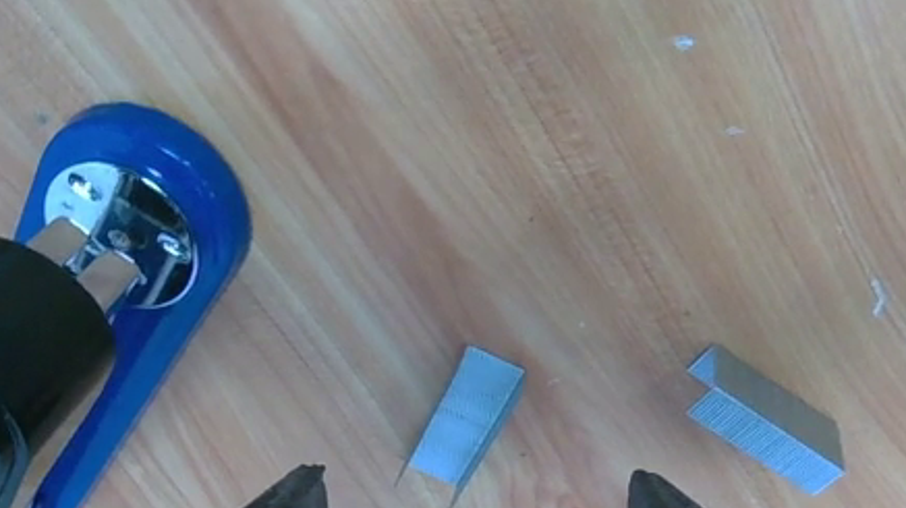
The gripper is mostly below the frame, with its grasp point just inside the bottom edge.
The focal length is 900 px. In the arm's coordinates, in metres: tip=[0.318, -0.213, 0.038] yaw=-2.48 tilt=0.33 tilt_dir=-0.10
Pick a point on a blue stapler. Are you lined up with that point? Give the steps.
Blue stapler: at (1, 372)
Going straight down, the gripper lands at: (509, 398)
Gap right in the image ≈ -0.056 m
Gap up in the image ≈ 0.035 m
Image right, in the arm's axes = (cos(yaw), sin(yaw)) = (cos(-2.48), sin(-2.48)) = (-0.789, -0.614)
Image up, in the arm's axes = (-sin(yaw), cos(yaw)) = (0.614, -0.789)
Move = gap right × image right + gap up × image up = -0.056 × (-0.789, -0.614) + 0.035 × (0.614, -0.789) = (0.066, 0.007) m
Target = tip + move = (0.318, -0.213) + (0.066, 0.007) = (0.384, -0.206) m
Distance to move = √(0.066² + 0.007²) = 0.066 m
Lined up (within 0.02 m)? 0.066 ≥ 0.02, so no
